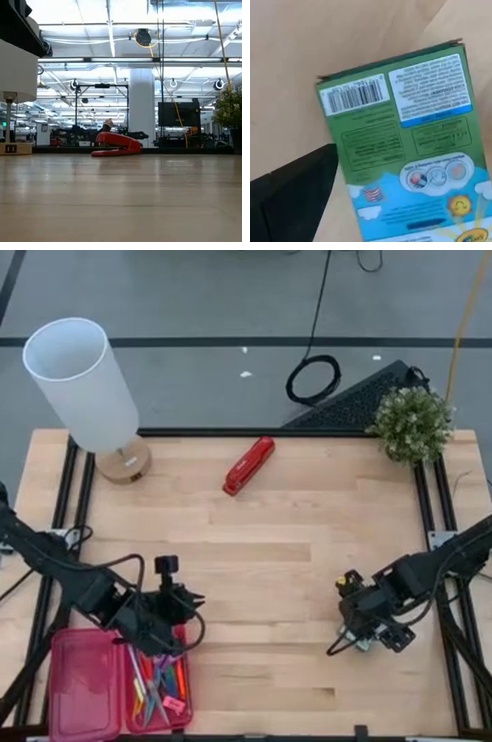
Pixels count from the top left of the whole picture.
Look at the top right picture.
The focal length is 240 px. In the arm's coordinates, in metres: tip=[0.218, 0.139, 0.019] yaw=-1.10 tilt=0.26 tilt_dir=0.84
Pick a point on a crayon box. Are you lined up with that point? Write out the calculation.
Crayon box: pixel (408, 144)
Spot straight below the gripper: (421, 151)
Offset right in the image: about -0.006 m
Offset up in the image: about 0.004 m
Image right, in the arm's axes = (cos(yaw), sin(yaw)) = (cos(-1.10), sin(-1.10)) = (0.454, -0.891)
Image up, in the arm's axes = (-sin(yaw), cos(yaw)) = (0.891, 0.454)
Move = offset right * image right + offset up * image up = -0.006 * (0.454, -0.891) + 0.004 * (0.891, 0.454) = (0.001, 0.007) m
Target = tip + move = (0.218, 0.139) + (0.001, 0.007) = (0.219, 0.146) m
Distance to move = sqrt(0.001^2 + 0.007^2) = 0.007 m
Lined up (within 0.02 m)? 0.007 < 0.02, so yes
